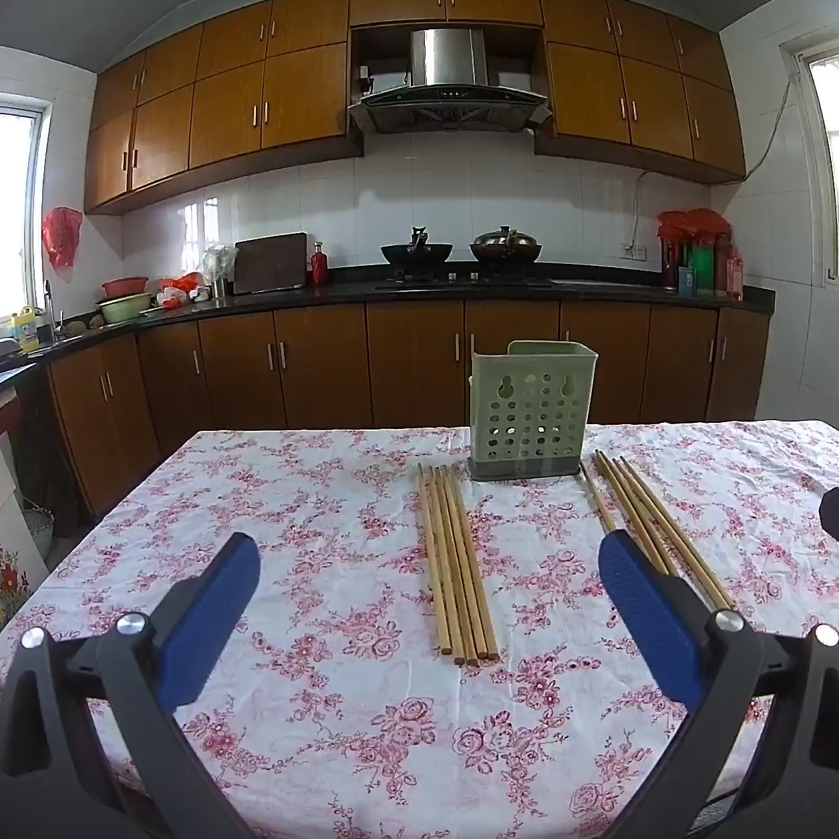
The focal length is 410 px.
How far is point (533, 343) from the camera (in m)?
0.456
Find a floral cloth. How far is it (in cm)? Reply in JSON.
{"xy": [342, 736], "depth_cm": 17.8}
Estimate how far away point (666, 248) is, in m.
1.804
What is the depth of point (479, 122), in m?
1.588
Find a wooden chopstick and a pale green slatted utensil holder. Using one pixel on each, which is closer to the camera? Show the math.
Wooden chopstick: pixel (427, 525), depth ≈ 36.9 cm
Pale green slatted utensil holder: pixel (532, 393), depth ≈ 41.3 cm
Comparison: 36.9 < 41.3
Answer: wooden chopstick
